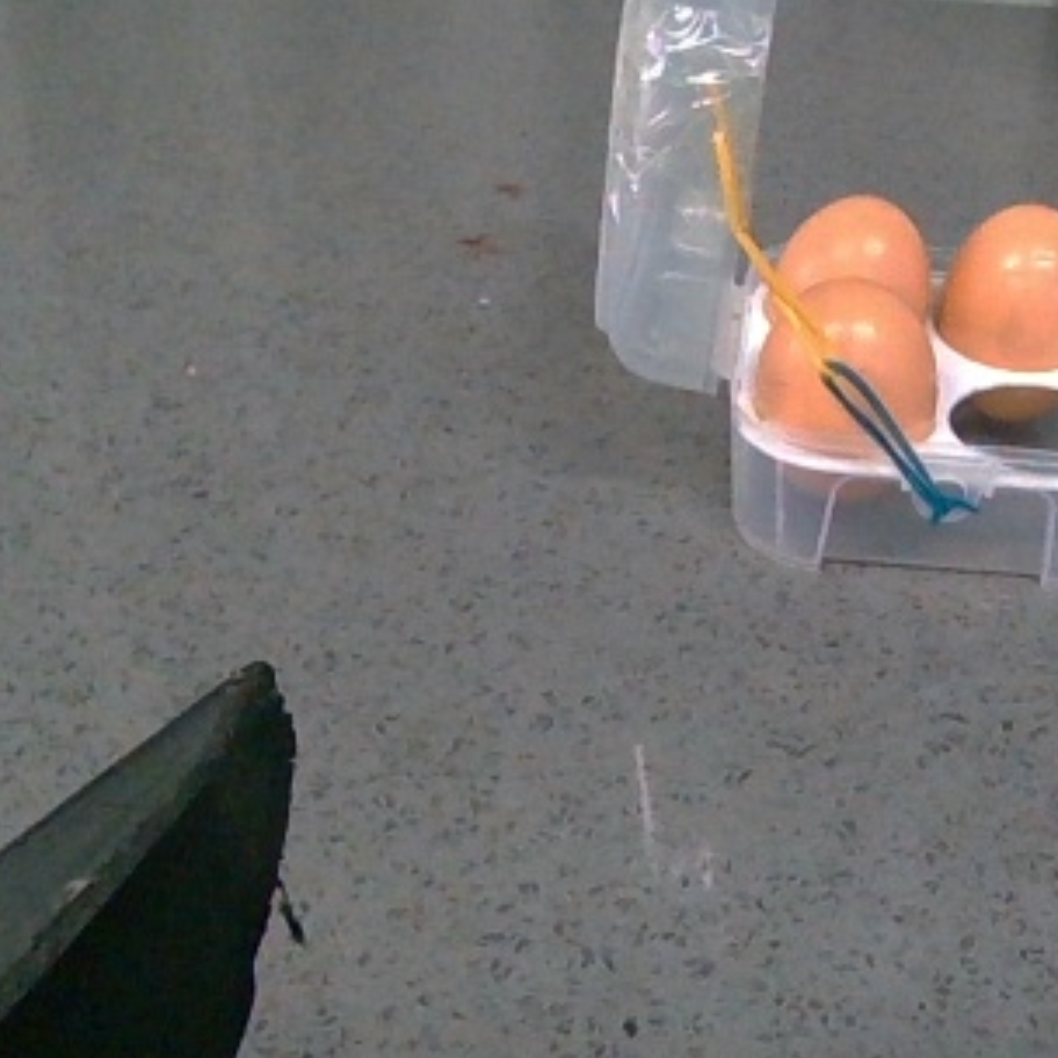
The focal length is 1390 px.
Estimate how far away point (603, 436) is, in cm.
37.0
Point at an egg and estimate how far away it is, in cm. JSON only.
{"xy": [861, 238], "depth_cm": 34.7}
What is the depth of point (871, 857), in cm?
25.6
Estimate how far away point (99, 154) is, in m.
0.514
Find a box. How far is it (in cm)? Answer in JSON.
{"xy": [1056, 488], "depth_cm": 30.7}
